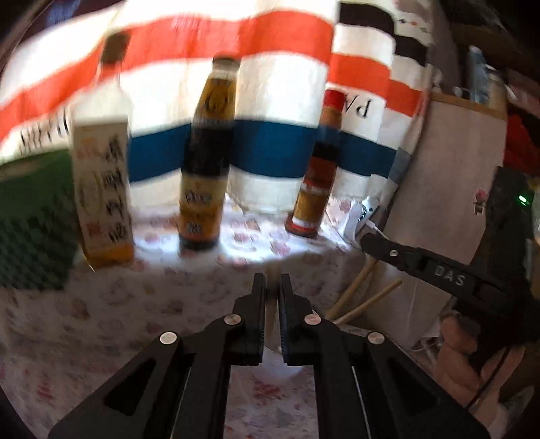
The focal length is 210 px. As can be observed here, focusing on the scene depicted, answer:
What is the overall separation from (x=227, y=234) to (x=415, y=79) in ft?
1.484

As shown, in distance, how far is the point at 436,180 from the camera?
0.273 metres

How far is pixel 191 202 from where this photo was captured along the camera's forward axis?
0.229 metres

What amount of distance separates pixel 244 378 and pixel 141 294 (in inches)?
7.21

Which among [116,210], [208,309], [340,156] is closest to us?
[116,210]

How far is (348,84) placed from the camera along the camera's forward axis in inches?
10.22

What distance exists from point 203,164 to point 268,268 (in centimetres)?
15.9

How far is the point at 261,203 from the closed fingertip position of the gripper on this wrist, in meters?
0.122

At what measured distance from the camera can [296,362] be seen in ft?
0.223

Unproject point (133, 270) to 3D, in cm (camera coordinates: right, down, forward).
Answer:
(-15.3, 5.1, 19.6)

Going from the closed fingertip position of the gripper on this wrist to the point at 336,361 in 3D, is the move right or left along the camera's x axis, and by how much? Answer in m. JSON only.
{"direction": "right", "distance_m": 0.023}

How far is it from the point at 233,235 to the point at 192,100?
0.649 feet

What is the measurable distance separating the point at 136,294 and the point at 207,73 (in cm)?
26.7

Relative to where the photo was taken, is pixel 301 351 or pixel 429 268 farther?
pixel 429 268

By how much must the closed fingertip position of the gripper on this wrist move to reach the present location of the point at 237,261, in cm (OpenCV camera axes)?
(-4.0, 1.1, 13.0)

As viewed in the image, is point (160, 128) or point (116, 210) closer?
point (116, 210)

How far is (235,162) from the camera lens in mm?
234

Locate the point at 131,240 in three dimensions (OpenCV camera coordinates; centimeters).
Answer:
(-15.9, 1.7, 20.3)

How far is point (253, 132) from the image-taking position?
206 mm

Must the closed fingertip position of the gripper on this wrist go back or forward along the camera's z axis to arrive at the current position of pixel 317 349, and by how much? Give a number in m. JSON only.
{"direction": "back", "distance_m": 0.065}

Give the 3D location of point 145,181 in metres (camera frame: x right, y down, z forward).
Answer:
(-0.150, -0.054, 0.218)

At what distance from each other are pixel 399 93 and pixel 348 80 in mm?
115

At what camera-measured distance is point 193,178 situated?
0.713 feet

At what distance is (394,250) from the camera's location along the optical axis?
145mm

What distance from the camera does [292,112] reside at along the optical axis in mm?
191

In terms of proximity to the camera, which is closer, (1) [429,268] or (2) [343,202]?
(1) [429,268]

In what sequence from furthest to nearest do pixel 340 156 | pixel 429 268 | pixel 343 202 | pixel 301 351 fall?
pixel 343 202
pixel 340 156
pixel 429 268
pixel 301 351
